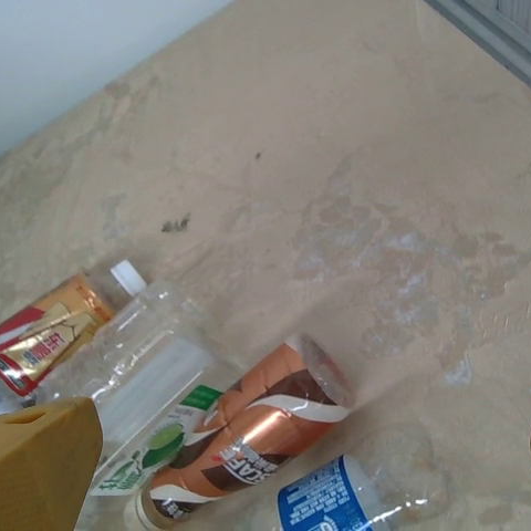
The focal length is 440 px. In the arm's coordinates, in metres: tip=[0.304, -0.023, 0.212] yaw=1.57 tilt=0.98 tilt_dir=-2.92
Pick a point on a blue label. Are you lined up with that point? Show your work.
Blue label: pixel (321, 502)
Going straight down, the gripper lands at: (419, 463)
Offset right in the picture ≈ -0.045 m
Offset up in the picture ≈ -0.020 m
Picture right, in the arm's axes = (cos(yaw), sin(yaw)) = (cos(1.57), sin(1.57)) = (0.001, 1.000)
Picture up, in the arm's axes = (-sin(yaw), cos(yaw)) = (-1.000, 0.001)
Move = offset right * picture right + offset up * picture up = -0.045 * (0.001, 1.000) + (-0.020) * (-1.000, 0.001) = (0.020, -0.045) m
Goal = tip + move = (0.304, -0.023) + (0.020, -0.045) = (0.324, -0.068) m
Distance to move = sqrt(0.020^2 + (-0.045)^2) = 0.049 m
Lined up (within 0.02 m)? 0.049 >= 0.02, so no
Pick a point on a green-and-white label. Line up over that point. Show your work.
Green-and-white label: pixel (129, 472)
Going straight down, the gripper lands at: (419, 463)
Offset right in the picture ≈ -0.176 m
Offset up in the picture ≈ -0.005 m
Picture right, in the arm's axes = (cos(yaw), sin(yaw)) = (cos(1.57), sin(1.57)) = (0.001, 1.000)
Picture up, in the arm's axes = (-sin(yaw), cos(yaw)) = (-1.000, 0.001)
Move = offset right * picture right + offset up * picture up = -0.176 * (0.001, 1.000) + (-0.005) * (-1.000, 0.001) = (0.005, -0.176) m
Goal = tip + move = (0.304, -0.023) + (0.005, -0.176) = (0.309, -0.199) m
Distance to move = sqrt(0.005^2 + (-0.176)^2) = 0.176 m
Lined up to begin with (within 0.02 m)? 0.176 >= 0.02, so no
